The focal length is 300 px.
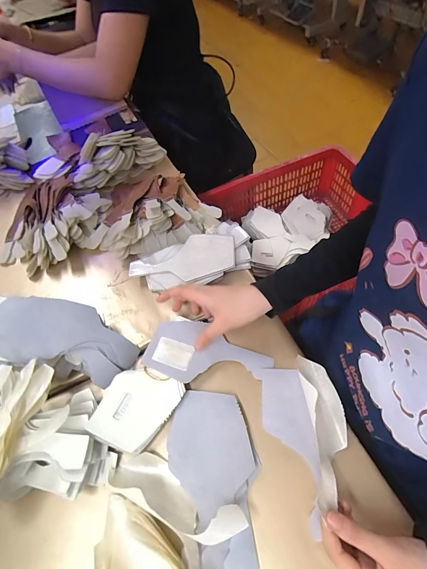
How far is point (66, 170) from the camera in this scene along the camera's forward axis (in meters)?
0.661

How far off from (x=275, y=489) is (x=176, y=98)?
88.7cm

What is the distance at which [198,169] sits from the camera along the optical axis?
37.39 inches

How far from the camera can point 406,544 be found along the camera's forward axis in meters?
0.282

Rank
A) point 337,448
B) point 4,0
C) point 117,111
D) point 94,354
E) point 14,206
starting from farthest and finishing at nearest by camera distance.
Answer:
point 4,0
point 117,111
point 14,206
point 94,354
point 337,448

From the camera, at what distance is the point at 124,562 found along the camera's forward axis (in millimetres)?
316

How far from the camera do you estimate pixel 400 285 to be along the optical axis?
9.61 inches

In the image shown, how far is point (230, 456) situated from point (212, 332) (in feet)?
0.496

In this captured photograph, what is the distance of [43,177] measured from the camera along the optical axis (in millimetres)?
658

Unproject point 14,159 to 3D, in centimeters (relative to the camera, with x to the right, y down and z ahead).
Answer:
(-46.4, -29.3, 67.6)

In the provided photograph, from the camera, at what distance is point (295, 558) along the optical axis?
1.054 feet

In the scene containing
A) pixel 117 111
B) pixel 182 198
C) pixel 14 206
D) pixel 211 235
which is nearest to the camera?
pixel 211 235

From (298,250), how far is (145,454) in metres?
0.646

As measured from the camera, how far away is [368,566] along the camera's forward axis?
0.278 meters

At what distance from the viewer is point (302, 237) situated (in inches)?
34.67

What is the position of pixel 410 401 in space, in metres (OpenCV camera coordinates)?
(0.172, 0.102, 0.265)

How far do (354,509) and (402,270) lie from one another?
0.282 m

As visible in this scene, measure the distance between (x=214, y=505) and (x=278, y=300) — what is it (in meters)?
0.251

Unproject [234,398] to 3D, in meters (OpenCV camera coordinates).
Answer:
(0.028, 0.152, 0.400)

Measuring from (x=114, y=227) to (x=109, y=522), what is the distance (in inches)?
17.06

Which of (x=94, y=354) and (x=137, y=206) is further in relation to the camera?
(x=137, y=206)

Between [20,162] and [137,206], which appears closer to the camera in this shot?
[137,206]

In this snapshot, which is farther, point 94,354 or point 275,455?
point 94,354
